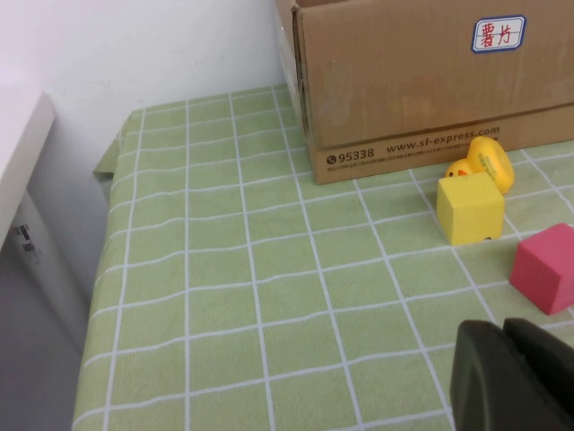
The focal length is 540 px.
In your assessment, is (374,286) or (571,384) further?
(374,286)

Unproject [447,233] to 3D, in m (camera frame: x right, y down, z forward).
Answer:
(0.122, 0.008, 0.408)

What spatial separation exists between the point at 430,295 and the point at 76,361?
2.097ft

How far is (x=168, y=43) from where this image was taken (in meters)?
0.597

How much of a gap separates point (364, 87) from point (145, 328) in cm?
23.8

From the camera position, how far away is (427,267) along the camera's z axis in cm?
39.0

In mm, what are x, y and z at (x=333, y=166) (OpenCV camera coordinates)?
(42, -48, 464)

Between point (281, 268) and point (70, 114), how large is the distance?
37.5cm

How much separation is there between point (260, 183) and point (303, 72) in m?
0.122

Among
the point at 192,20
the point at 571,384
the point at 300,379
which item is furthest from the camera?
the point at 192,20

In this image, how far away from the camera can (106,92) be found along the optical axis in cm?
62.5

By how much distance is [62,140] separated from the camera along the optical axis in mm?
658

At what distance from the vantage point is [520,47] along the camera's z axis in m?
0.408

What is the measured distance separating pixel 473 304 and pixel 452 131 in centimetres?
16.2

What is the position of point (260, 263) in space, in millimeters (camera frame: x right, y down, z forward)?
(-18, 31, 412)

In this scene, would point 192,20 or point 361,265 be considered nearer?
point 361,265

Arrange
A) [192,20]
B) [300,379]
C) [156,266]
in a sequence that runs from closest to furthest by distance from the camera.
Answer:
1. [300,379]
2. [156,266]
3. [192,20]

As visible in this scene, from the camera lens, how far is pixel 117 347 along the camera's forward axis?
1.202ft

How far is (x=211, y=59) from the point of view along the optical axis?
2.014 ft

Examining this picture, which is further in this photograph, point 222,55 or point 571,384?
point 222,55

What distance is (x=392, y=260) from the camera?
398mm

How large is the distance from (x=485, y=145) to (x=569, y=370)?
0.362 metres

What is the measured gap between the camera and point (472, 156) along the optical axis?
0.423 m
